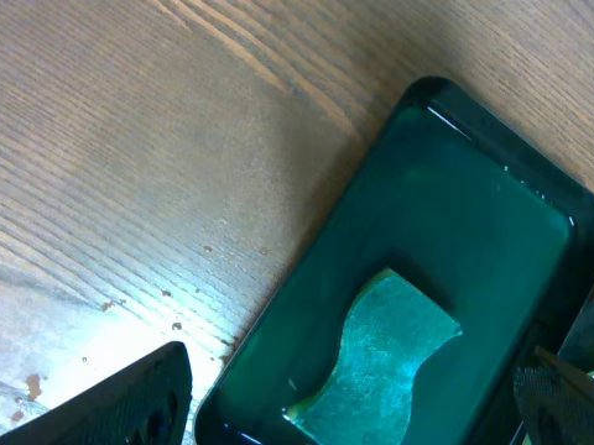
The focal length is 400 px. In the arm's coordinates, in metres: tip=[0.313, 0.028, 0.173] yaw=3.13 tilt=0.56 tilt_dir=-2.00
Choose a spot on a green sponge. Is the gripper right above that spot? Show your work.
Green sponge: pixel (399, 326)
Spot straight below the gripper: (286, 285)
Offset right in the picture: about 0.069 m
Offset up in the picture: about -0.025 m
Picture right, in the arm's axes = (cos(yaw), sin(yaw)) = (cos(3.13), sin(3.13)) = (-1.000, 0.012)
Picture up, in the arm's axes = (-sin(yaw), cos(yaw)) = (-0.012, -1.000)
Move = offset right * picture right + offset up * picture up = 0.069 * (-1.000, 0.012) + (-0.025) * (-0.012, -1.000) = (-0.069, 0.026) m
Target = tip + move = (0.313, 0.028) + (-0.069, 0.026) = (0.244, 0.054) m
Length of the move = sqrt((-0.069)^2 + 0.026^2) = 0.074 m
Lined up (within 0.02 m)? 0.074 >= 0.02, so no
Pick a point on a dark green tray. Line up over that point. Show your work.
Dark green tray: pixel (459, 211)
Spot straight below the gripper: (286, 285)
Offset right in the picture: about 0.126 m
Offset up in the picture: about 0.051 m
Picture right, in the arm's axes = (cos(yaw), sin(yaw)) = (cos(3.13), sin(3.13)) = (-1.000, 0.012)
Picture up, in the arm's axes = (-sin(yaw), cos(yaw)) = (-0.012, -1.000)
Move = offset right * picture right + offset up * picture up = 0.126 * (-1.000, 0.012) + 0.051 * (-0.012, -1.000) = (-0.127, -0.049) m
Target = tip + move = (0.313, 0.028) + (-0.127, -0.049) = (0.186, -0.021) m
Length of the move = sqrt((-0.127)^2 + (-0.049)^2) = 0.136 m
Lined up to begin with (within 0.02 m)? 0.136 >= 0.02, so no
